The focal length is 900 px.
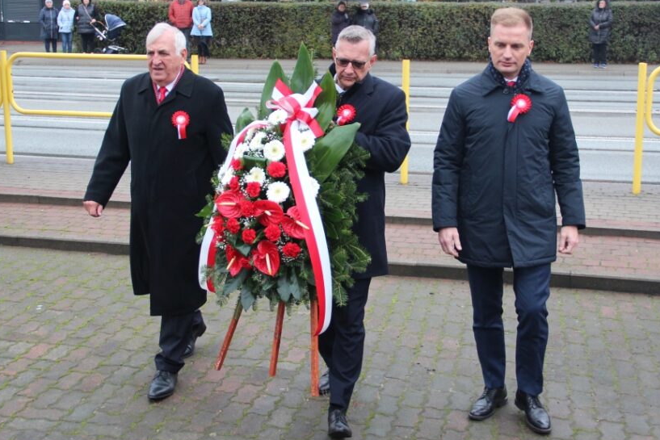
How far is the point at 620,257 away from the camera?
6922mm

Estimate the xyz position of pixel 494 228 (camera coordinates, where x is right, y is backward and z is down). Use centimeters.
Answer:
(79, -432, 4)

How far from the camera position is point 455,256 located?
4375mm

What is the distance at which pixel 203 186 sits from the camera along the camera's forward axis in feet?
15.8

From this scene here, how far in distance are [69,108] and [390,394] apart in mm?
10208

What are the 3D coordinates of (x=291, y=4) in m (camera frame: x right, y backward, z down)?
(-1.16, -26.88, -6.44)

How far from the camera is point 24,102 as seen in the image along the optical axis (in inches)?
561

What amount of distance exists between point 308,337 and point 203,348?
2.15 feet

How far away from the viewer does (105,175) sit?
16.3ft

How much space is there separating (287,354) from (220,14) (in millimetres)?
23451

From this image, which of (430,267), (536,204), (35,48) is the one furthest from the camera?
(35,48)

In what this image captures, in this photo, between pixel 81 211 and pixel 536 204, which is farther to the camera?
pixel 81 211

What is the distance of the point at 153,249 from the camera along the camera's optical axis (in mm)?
4771

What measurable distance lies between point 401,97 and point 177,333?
1.74 m

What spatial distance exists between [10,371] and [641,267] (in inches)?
174

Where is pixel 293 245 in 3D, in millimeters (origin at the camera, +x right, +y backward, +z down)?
(-166, -4121, 114)

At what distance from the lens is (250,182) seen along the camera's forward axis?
13.6ft

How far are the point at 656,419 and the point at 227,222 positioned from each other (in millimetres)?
2351

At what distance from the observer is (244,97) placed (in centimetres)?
1650

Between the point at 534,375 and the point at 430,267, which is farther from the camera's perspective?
the point at 430,267

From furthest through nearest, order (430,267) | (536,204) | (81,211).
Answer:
1. (81,211)
2. (430,267)
3. (536,204)

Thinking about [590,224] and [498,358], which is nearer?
[498,358]

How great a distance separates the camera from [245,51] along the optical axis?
27506 millimetres
